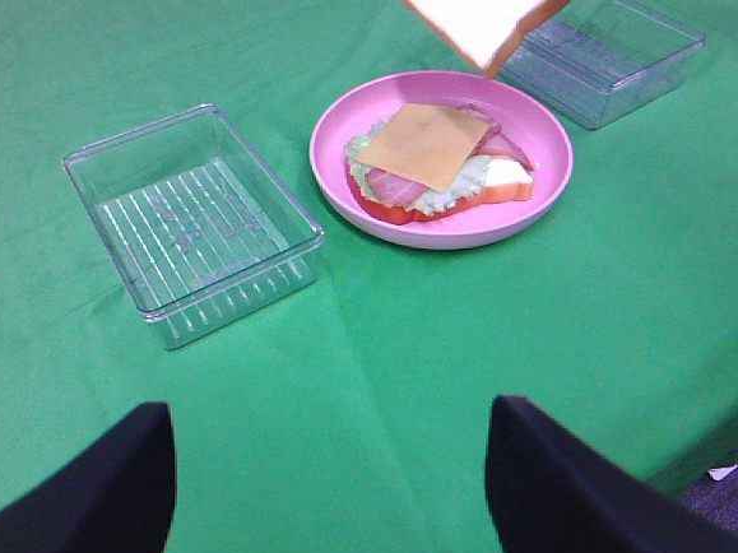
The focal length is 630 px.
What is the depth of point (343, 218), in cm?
50.9
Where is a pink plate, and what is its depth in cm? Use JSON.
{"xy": [374, 101], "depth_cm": 57.5}
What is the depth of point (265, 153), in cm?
56.8
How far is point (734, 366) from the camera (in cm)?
40.6
